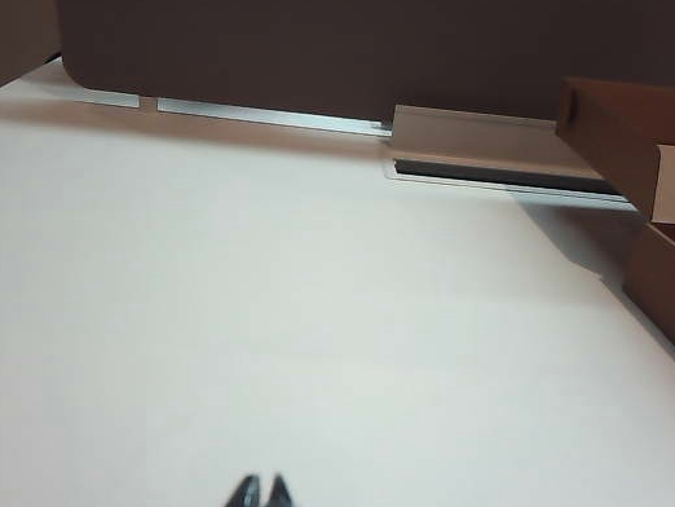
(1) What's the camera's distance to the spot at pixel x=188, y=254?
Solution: About 18.3 inches.
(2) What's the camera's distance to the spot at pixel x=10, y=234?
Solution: About 18.1 inches.
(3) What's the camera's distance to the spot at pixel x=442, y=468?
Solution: About 12.0 inches.
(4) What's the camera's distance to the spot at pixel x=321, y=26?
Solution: About 27.9 inches.
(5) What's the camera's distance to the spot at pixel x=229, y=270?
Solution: About 17.7 inches.
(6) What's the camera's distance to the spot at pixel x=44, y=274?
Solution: About 16.4 inches.
